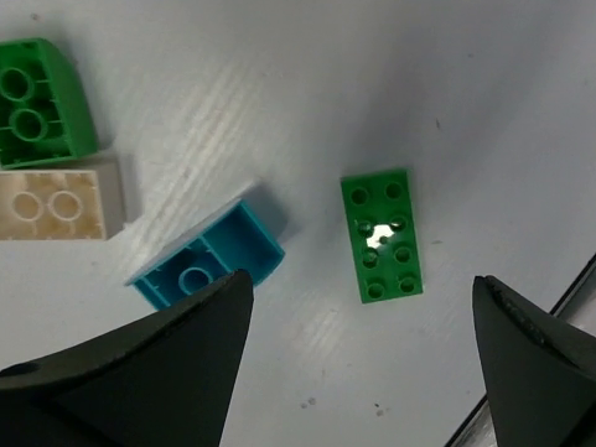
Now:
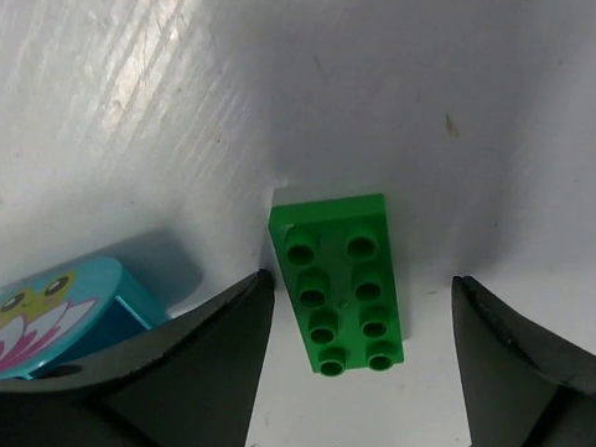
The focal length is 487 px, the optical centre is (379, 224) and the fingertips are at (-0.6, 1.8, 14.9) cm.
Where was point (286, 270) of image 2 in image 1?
[347, 206]
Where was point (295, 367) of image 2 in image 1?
[348, 300]
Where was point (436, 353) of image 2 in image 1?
[445, 296]
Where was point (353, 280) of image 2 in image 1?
[389, 217]
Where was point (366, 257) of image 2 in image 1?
[397, 199]
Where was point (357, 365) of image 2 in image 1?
[392, 289]
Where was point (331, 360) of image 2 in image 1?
[375, 284]
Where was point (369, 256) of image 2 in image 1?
[398, 199]
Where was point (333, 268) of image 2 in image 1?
[377, 206]
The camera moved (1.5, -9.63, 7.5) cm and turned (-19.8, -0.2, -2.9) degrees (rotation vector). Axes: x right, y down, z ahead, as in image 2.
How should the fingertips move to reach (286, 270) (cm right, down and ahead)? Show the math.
Same point in image 1: (347, 206)
Lens distortion: small
Corrected for the turn = (347, 206) rotated by (19.8, 0.2, 2.9) degrees = (352, 26)
Disparity in y = 26 - 270 = -244 px
Pixels from centre = 26 - 224 = -198 px
Depth = (focal length × move down - pixels from centre × move ahead) / disparity = (487 × (-9.63) - (-198) × 7.5) / (-244) = (-4689.81 - (-1485)) / (-244) = -3204.81 / (-244) = 13.1 cm
Right of the camera = (x - centre x) × depth / focal length = (286 - 379) × 13.1 / 487 = -2.5 cm
Down from the camera = (y - centre y) × depth / focal length = (270 - 224) × 13.1 / 487 = 1.2 cm
From the fingertips = (right, down, depth) - fingertips = (-2.5, 1.2, 13.1) - (-0.6, 1.8, 14.9) = (-1.9, -0.6, -1.8) cm
If I closed now, would that point be between the fingertips? maybe
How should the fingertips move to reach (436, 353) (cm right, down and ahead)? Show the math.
Same point in image 1: (445, 296)
Lens distortion: small
Corrected for the turn = (445, 296) rotated by (19.8, 0.2, 2.9) degrees = (448, 129)
Disparity in y = 129 - 353 = -224 px
Pixels from centre = 129 - 224 = -95 px
Depth = (focal length × move down - pixels from centre × move ahead) / disparity = (487 × (-9.63) - (-95) × 7.5) / (-224) = (-4689.81 - (-712.5)) / (-224) = -3977.31 / (-224) = 17.8 cm
Right of the camera = (x - centre x) × depth / focal length = (436 - 379) × 17.8 / 487 = 2.1 cm
Down from the camera = (y - centre y) × depth / focal length = (353 - 224) × 17.8 / 487 = 4.7 cm
From the fingertips = (right, down, depth) - fingertips = (2.1, 4.7, 17.8) - (-0.6, 1.8, 14.9) = (2.7, 2.9, 2.9) cm
If I closed now, would that point be between the fingertips? no
